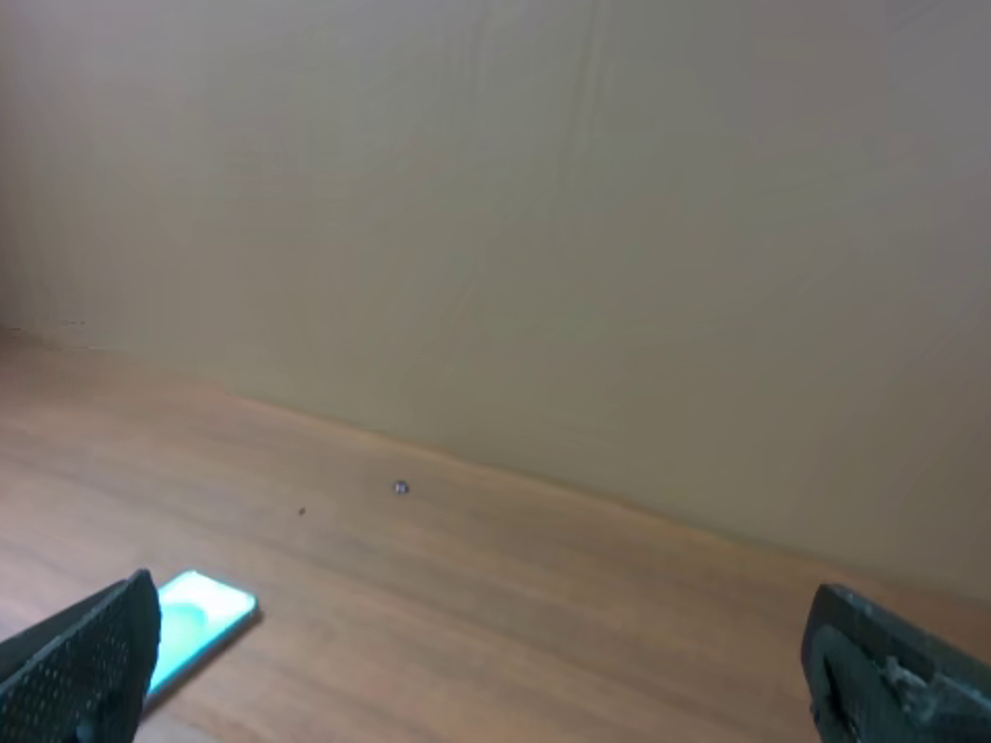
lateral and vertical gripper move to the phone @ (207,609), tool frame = left 0.185 m, down 0.258 m
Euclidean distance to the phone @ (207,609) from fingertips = 0.412 m
